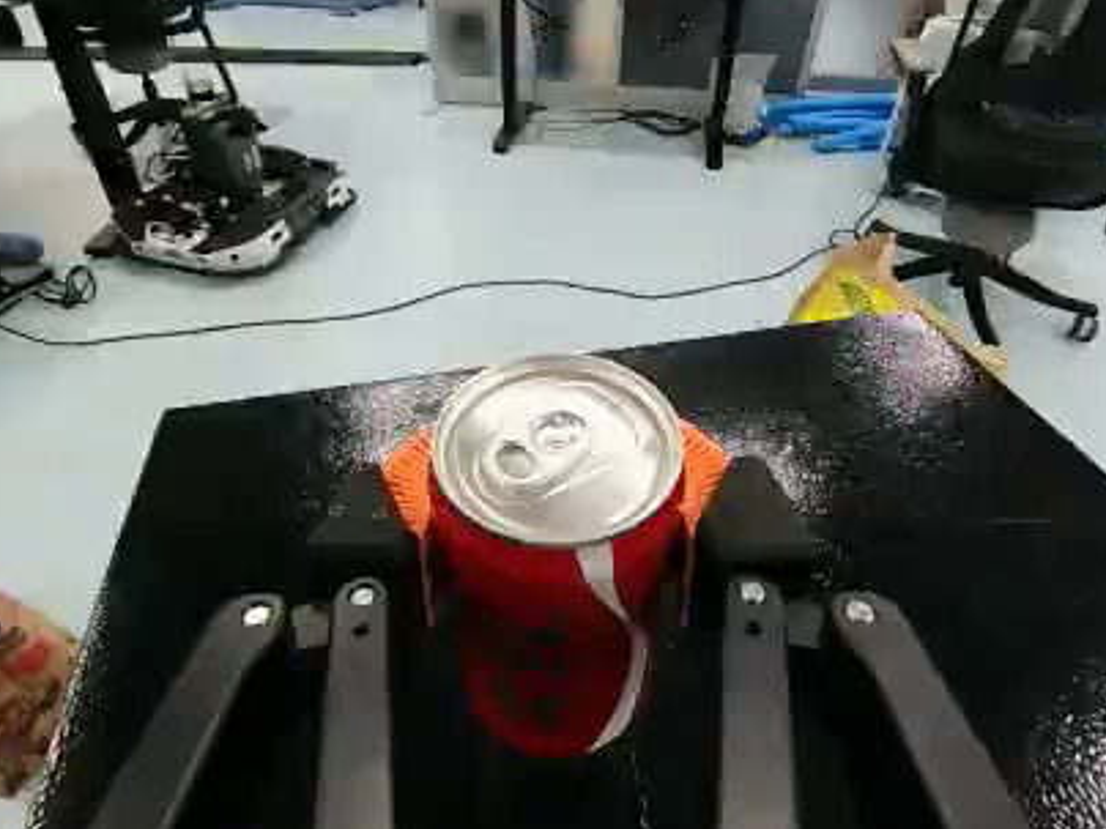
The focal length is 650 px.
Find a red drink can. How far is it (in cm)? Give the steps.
Pixel: (559, 450)
Edge pixels: (444, 555), (669, 555)
Size in pixels = 669 - 444 = 225 px
Real size ~ 4.8 cm
Distance = focal length * real size / size in pixels = 650 * 4.8 / 225 = 13.9 cm
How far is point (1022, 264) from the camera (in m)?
2.04
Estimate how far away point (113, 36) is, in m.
2.29
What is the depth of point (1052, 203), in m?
1.58
